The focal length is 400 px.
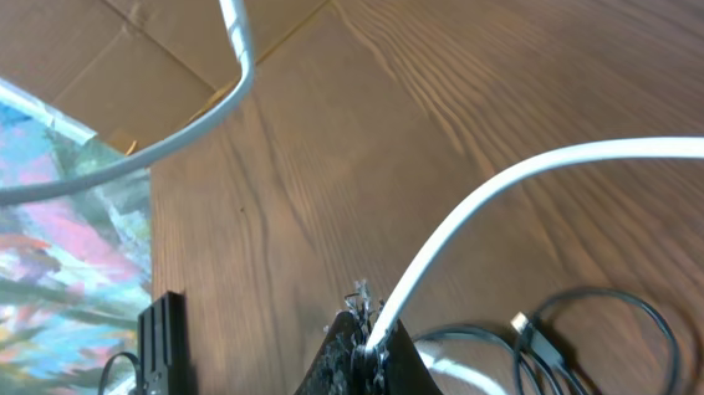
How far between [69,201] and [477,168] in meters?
0.813

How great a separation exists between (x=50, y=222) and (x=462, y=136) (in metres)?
0.851

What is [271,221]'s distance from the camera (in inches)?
19.83

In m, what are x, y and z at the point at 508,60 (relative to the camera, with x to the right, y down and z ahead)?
(0.160, -0.141, 0.411)

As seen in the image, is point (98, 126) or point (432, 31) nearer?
point (432, 31)

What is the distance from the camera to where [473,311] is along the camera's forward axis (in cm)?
31.3

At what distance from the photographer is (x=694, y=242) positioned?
25.3cm

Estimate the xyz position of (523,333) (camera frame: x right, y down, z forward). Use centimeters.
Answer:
(11.6, 9.2, 26.8)

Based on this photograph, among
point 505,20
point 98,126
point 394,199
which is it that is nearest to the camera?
point 394,199

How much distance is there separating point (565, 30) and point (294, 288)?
1.237ft

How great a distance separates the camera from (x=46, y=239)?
2.800ft

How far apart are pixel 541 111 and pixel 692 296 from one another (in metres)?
0.188

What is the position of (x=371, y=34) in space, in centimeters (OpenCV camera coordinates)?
(2.8, -23.2, 57.4)

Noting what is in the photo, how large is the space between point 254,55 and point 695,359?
2.384ft

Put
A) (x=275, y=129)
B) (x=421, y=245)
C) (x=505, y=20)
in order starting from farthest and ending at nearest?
(x=275, y=129) > (x=505, y=20) > (x=421, y=245)

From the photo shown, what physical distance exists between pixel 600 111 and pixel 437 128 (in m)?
0.149

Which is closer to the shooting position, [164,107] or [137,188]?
[164,107]

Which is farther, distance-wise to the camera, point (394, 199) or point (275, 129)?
point (275, 129)

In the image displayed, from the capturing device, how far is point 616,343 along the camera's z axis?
252mm

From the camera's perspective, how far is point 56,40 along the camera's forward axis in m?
0.632

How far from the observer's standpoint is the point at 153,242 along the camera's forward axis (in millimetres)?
647

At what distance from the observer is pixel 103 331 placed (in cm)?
109.5

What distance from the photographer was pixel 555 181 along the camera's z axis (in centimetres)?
32.3
